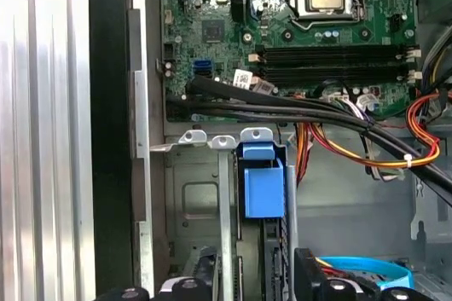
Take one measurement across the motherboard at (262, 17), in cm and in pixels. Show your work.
Actual size ≈ 24.4 cm
Edges: (162, 17), (414, 17)
Apparent size = 414 - 162 = 252 px
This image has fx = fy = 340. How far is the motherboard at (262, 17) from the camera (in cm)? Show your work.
Depth = focal length · actual size / apparent size = 340 · 24.4 / 252 = 32.9 cm
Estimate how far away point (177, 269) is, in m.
0.327
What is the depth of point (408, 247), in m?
0.334
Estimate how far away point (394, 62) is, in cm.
32.0
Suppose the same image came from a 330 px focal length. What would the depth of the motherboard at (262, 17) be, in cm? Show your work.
Depth = focal length · actual size / apparent size = 330 · 24.4 / 252 = 32.0 cm
